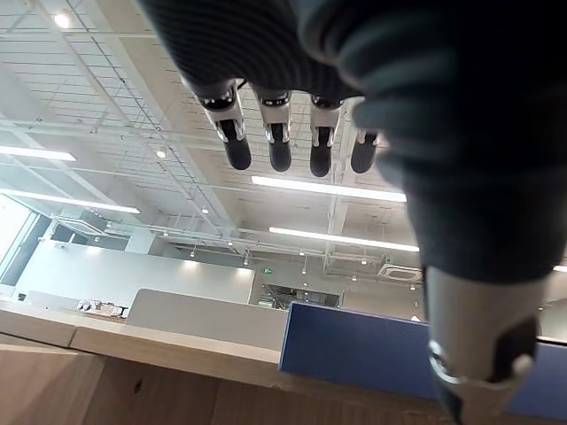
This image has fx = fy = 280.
Report the point-to-point distance between the surface at x=287, y=14 and the surface at x=309, y=81. I need it in cm. Answer in a sentence.
The estimated distance from the surface at x=309, y=81 to the surface at x=287, y=14 is 2.2 cm.
Report the point-to-point distance between the surface at x=268, y=46 and the surface at x=275, y=70. I need it in cm. Answer in a sentence.
The estimated distance from the surface at x=275, y=70 to the surface at x=268, y=46 is 0.8 cm.
Report the point-to-point distance between the surface at x=440, y=25 and the surface at x=461, y=181. I need it in cm. Answer in a sentence.
The estimated distance from the surface at x=461, y=181 to the surface at x=440, y=25 is 2.5 cm.
am i right that the surface at x=461, y=181 is further from camera than the surface at x=309, y=81
no
Find the depth of the surface at x=440, y=25. I need it in cm. Answer in a sentence.
The surface at x=440, y=25 lies at roughly 4.2 cm from the camera.
depth check: the surface at x=423, y=340 beyond the surface at x=268, y=46?
yes
Find the depth of the surface at x=287, y=14. I need it in cm. Answer in a sentence.
The z-distance from the camera to the surface at x=287, y=14 is 6.5 cm.
